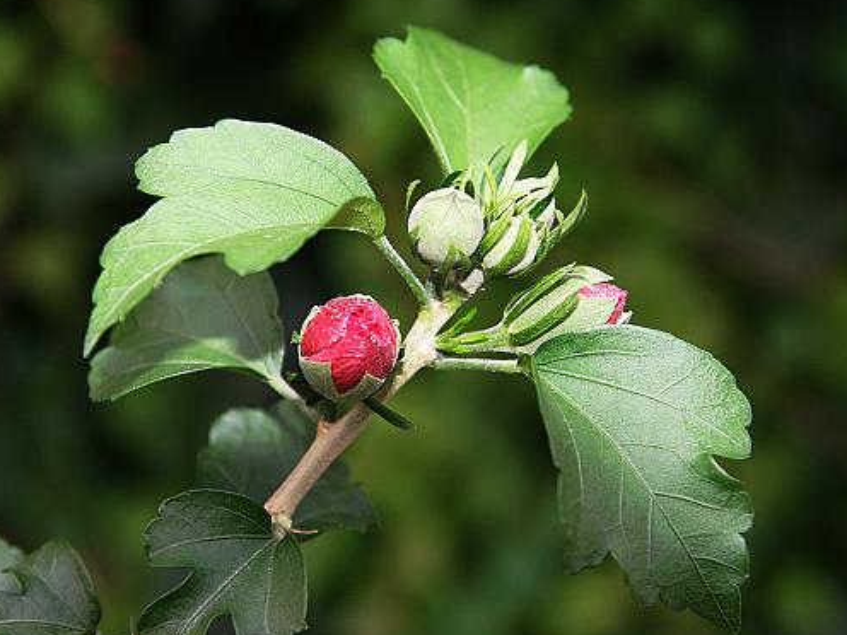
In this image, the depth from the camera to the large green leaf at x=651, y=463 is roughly 30.0 centimeters.
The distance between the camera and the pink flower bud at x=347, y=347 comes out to 30.0 centimeters.
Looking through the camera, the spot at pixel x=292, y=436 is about 35.9 centimeters away.
